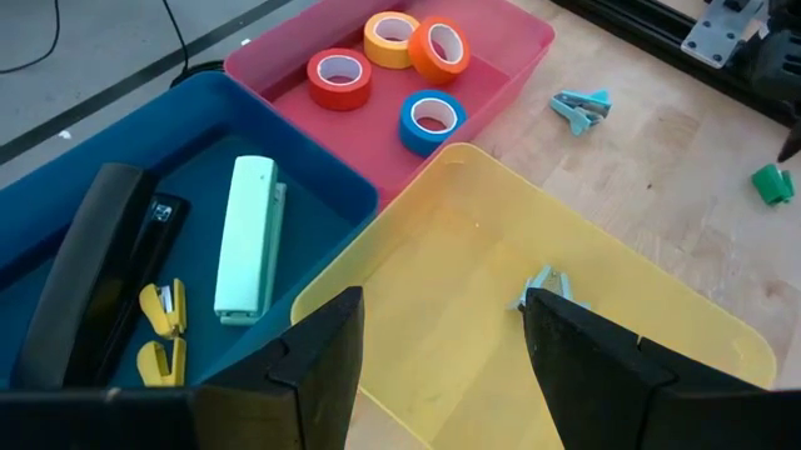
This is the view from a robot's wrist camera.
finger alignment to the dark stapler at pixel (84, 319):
Left: 201 mm, down: 76 mm.
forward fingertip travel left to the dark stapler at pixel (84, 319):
109 mm.
